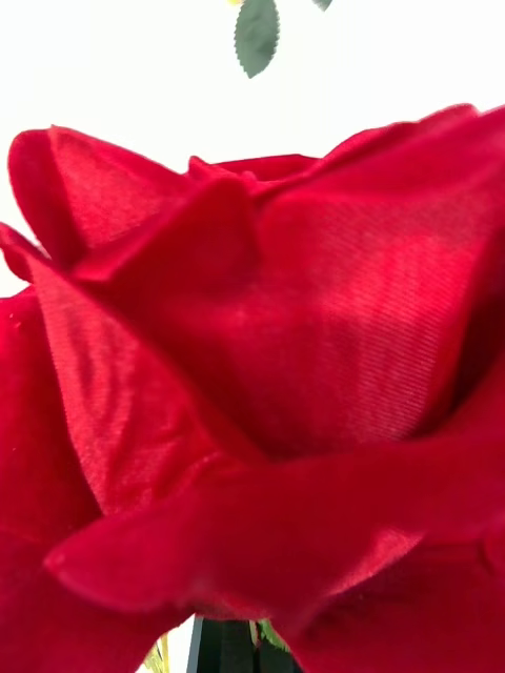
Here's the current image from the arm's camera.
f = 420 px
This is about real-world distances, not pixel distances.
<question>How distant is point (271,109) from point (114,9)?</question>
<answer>Approximately 4.6 in.</answer>
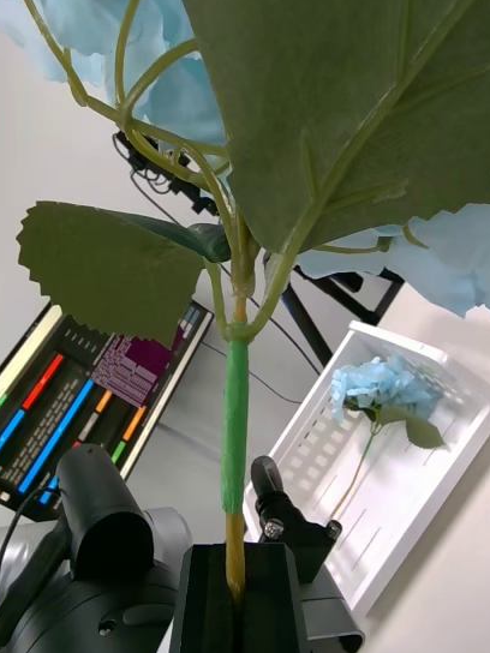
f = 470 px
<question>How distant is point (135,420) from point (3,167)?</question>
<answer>Approximately 48.5 in.</answer>
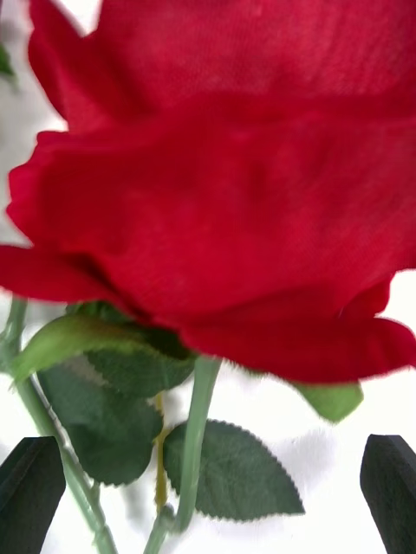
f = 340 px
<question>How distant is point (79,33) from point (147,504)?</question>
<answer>Approximately 6.5 in.</answer>
